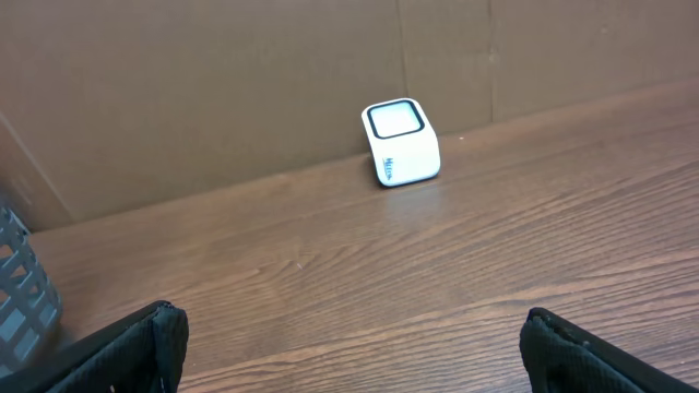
Question: Is the spot at (27,236) nearer to the camera than the spot at (518,338), or the other way round?
A) the spot at (27,236) B) the spot at (518,338)
Answer: B)

Question: Roughly how far is the spot at (451,357) from the spot at (27,236) in the actual scene?
A) 42.3 cm B) 219.6 cm C) 126.8 cm D) 73.2 cm
Answer: D)

Question: Need to know how much deeper the spot at (181,295) is than the spot at (451,357).
A) 22.6 cm B) 12.6 cm
Answer: B)

Question: Which one is more distant from the lens: the spot at (191,290) or the spot at (440,335)?
A) the spot at (440,335) B) the spot at (191,290)
Answer: B)

Question: Find the real distance, not the image one, between the spot at (191,290) and the spot at (440,335).
A) 14.5 cm B) 27.3 cm
Answer: B)

Question: Can you tell how far the spot at (193,155) is from the camera?
A) 62.7 cm B) 119.6 cm
Answer: A)

Question: Quick check: how far is the spot at (518,338) from the spot at (181,295)?
A) 33.6 cm B) 47.9 cm C) 23.6 cm
Answer: A)

